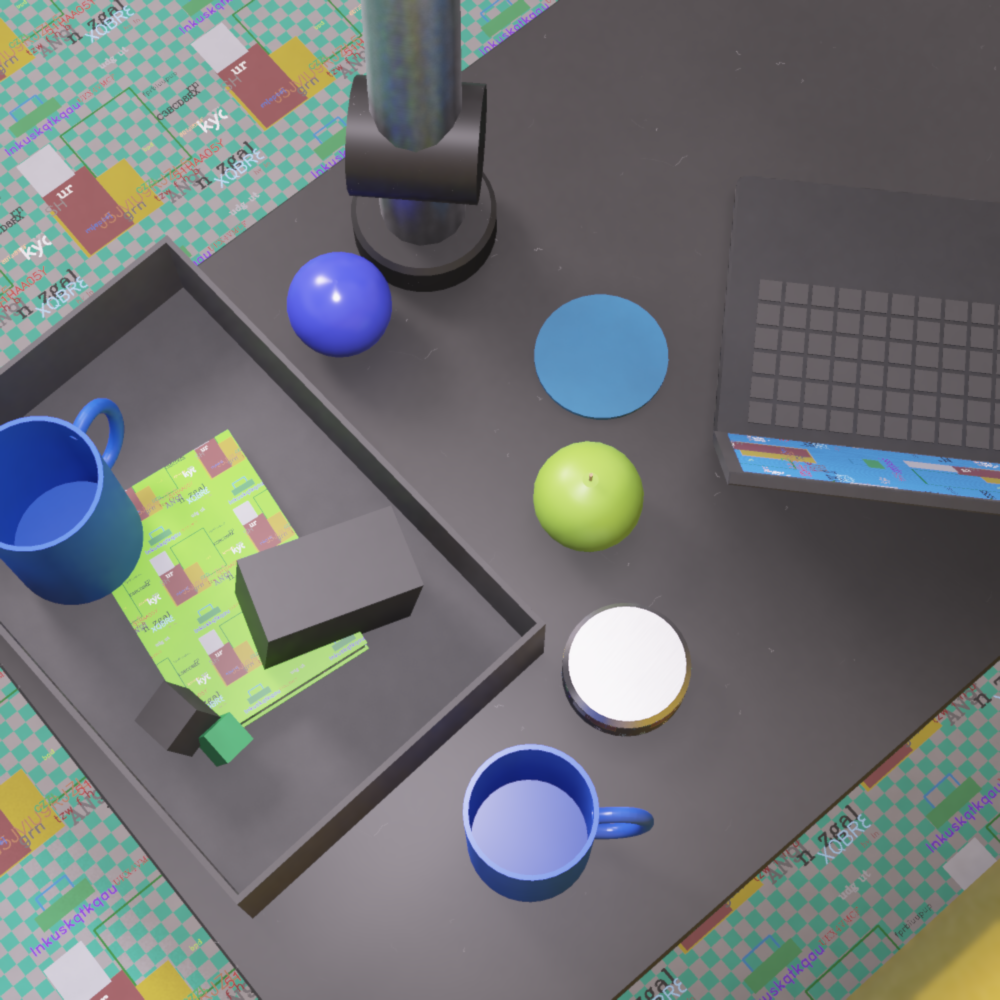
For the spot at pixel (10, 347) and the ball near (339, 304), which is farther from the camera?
Looks like the spot at pixel (10, 347).
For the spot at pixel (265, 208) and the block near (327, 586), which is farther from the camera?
Looks like the spot at pixel (265, 208).
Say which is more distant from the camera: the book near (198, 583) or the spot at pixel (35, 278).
I think the spot at pixel (35, 278).
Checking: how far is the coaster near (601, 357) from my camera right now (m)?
It's about 1.35 meters away.
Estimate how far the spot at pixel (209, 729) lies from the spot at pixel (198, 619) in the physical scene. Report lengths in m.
They're about 0.08 meters apart.
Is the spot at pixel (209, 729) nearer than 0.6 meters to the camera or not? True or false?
false
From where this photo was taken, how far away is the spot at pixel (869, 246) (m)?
The spot at pixel (869, 246) sits about 1.37 meters away.
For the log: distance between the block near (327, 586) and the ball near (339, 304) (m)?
That's roughly 0.21 meters.
